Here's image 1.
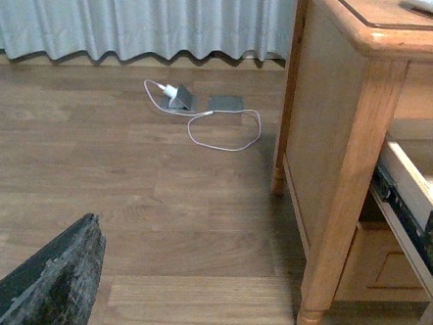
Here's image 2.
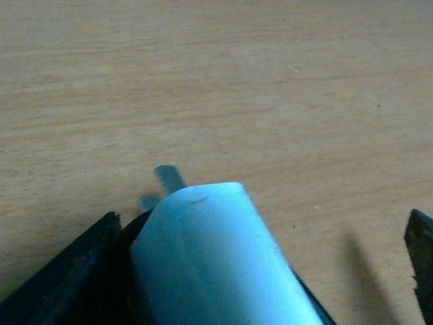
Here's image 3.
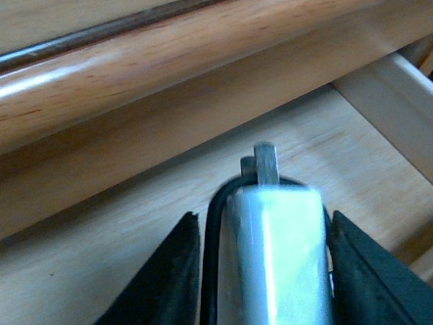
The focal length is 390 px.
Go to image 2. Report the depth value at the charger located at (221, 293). Approximately 2.8 inches.
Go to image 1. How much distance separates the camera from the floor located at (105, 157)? Approximately 42.6 inches.
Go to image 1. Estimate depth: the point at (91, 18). Approximately 59.9 inches.
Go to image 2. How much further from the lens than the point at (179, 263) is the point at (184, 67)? Approximately 3.9 inches.
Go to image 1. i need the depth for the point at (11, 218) Approximately 34.5 inches.
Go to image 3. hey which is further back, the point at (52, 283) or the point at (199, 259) The point at (52, 283).
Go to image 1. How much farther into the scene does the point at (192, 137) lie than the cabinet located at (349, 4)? Approximately 31.6 inches.
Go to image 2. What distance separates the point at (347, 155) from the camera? Approximately 6.1 inches.
